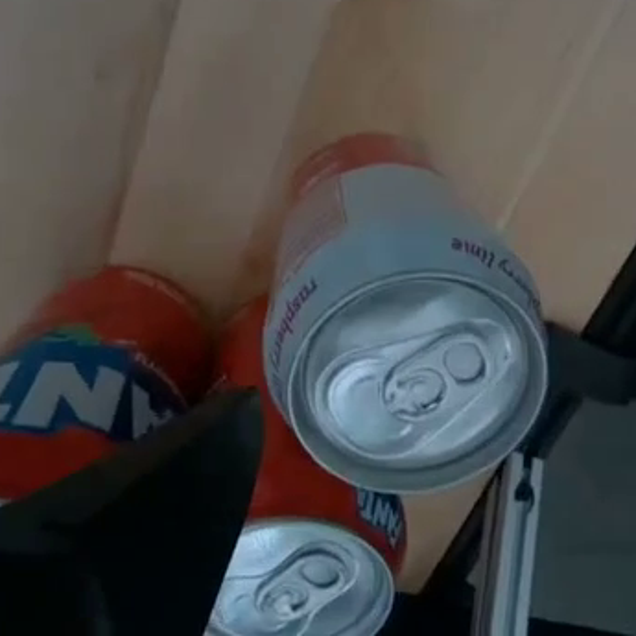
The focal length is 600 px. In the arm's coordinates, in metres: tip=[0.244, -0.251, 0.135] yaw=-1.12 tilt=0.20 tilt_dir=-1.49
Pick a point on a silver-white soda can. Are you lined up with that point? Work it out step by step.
Silver-white soda can: pixel (406, 349)
Where the gripper would land: (439, 374)
Gap right in the picture ~ -0.007 m
Gap up in the picture ~ 0.007 m
Picture right, in the arm's axes = (cos(yaw), sin(yaw)) = (cos(-1.12), sin(-1.12)) = (0.436, -0.900)
Picture up, in the arm's axes = (-sin(yaw), cos(yaw)) = (0.900, 0.436)
Move = gap right * picture right + gap up * picture up = -0.007 * (0.436, -0.900) + 0.007 * (0.900, 0.436) = (0.003, 0.009) m
Goal = tip + move = (0.244, -0.251) + (0.003, 0.009) = (0.247, -0.242) m
Distance to move = sqrt(0.003**2 + 0.009**2) = 0.009 m
Lined up (within 0.02 m)? 0.009 < 0.02, so yes
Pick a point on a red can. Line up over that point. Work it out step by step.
Red can: pixel (94, 375)
Where the gripper would land: (439, 374)
Gap right in the picture ~ -0.085 m
Gap up in the picture ~ -0.019 m
Picture right, in the arm's axes = (cos(yaw), sin(yaw)) = (cos(-1.12), sin(-1.12)) = (0.436, -0.900)
Picture up, in the arm's axes = (-sin(yaw), cos(yaw)) = (0.900, 0.436)
Move = gap right * picture right + gap up * picture up = -0.085 * (0.436, -0.900) + (-0.019) * (0.900, 0.436) = (-0.054, 0.068) m
Goal = tip + move = (0.244, -0.251) + (-0.054, 0.068) = (0.190, -0.183) m
Distance to move = sqrt((-0.054)**2 + 0.068**2) = 0.087 m
Lined up before moving (within 0.02 m)? 0.087 >= 0.02, so no
